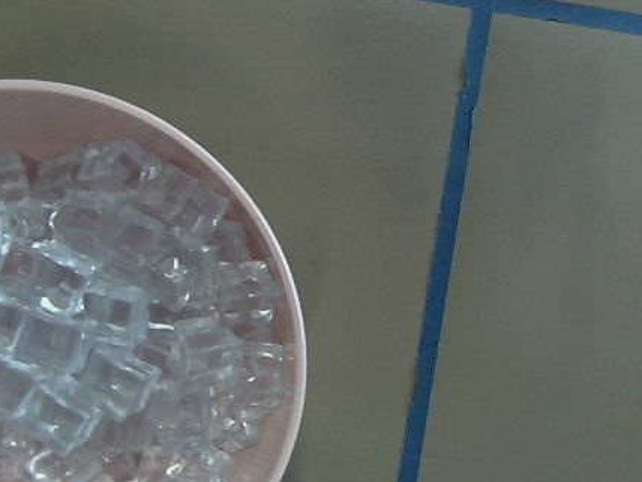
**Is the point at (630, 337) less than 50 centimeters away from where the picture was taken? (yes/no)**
Yes

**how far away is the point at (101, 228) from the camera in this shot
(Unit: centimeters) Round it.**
The point at (101, 228) sits about 30 centimeters away.

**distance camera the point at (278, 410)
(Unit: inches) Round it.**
It's roughly 11 inches from the lens.

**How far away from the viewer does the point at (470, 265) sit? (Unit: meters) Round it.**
Roughly 0.34 meters.

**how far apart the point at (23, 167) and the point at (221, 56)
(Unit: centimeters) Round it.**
The distance is about 11 centimeters.

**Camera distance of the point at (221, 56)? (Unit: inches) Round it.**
It's about 14 inches away.

